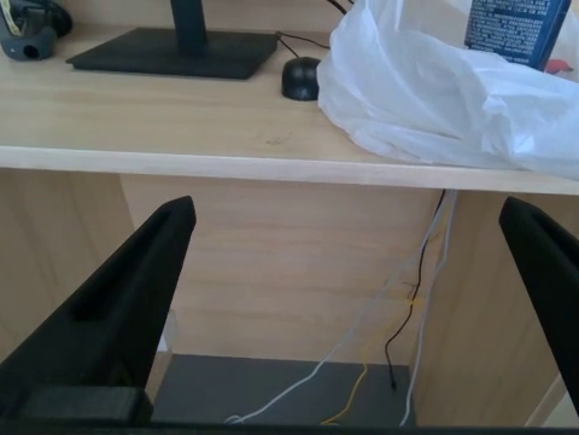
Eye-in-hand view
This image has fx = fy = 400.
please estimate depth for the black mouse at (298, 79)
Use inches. It's roughly 15.9in from the lens.
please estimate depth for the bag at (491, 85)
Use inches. It's roughly 7.8in from the lens.
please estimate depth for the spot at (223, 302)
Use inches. It's roughly 40.4in from the lens.
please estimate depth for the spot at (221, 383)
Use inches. It's roughly 42.5in from the lens.
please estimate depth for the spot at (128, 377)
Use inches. It's roughly 3.3in from the lens.
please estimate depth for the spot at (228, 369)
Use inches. It's roughly 43.6in from the lens.
